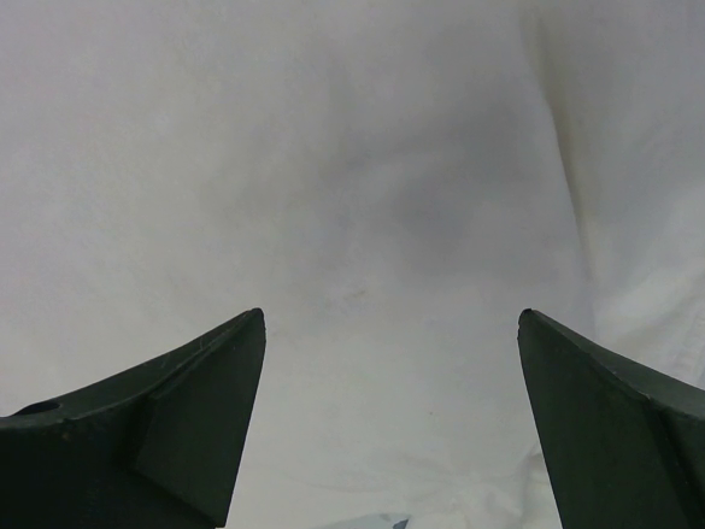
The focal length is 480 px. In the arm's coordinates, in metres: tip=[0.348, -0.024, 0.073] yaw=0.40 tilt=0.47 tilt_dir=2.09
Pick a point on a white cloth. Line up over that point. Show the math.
White cloth: pixel (398, 158)
Going straight down, the gripper lands at: (401, 248)
Error right in the image ≈ -0.001 m
Error up in the image ≈ 0.039 m
Image right, in the arm's axes = (cos(yaw), sin(yaw)) = (cos(0.40), sin(0.40)) = (0.921, 0.389)
Image up, in the arm's axes = (-sin(yaw), cos(yaw)) = (-0.389, 0.921)
Move = error right · image right + error up · image up = -0.001 · (0.921, 0.389) + 0.039 · (-0.389, 0.921) = (-0.016, 0.036) m
Goal = tip + move = (0.348, -0.024) + (-0.016, 0.036) = (0.332, 0.012) m
Length of the move = √((-0.016)² + 0.036²) = 0.039 m
Lined up before moving (within 0.02 m)? 0.039 ≥ 0.02, so no
